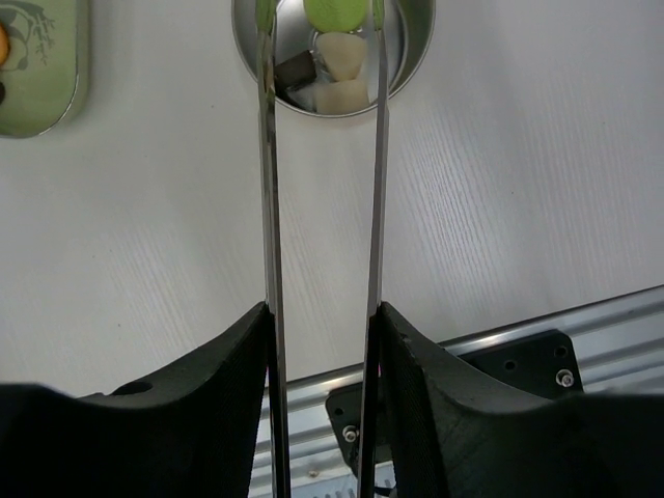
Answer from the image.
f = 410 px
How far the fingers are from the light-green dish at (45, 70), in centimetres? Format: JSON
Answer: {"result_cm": 30.1}
